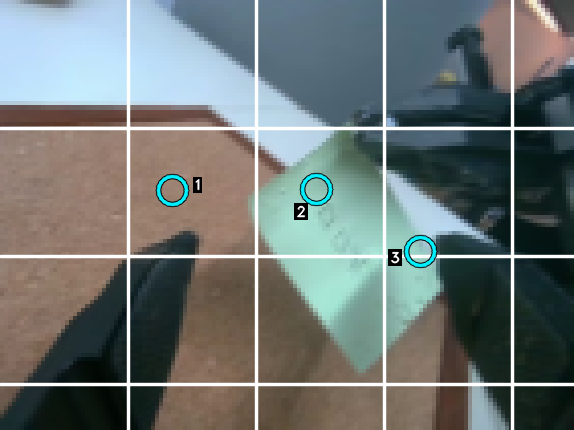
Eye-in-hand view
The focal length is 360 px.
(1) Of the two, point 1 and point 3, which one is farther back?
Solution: Point 1.
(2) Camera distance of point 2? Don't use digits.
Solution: One hundred twenty-five millimetres.
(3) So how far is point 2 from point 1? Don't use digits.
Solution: One hundred seventeen millimetres.
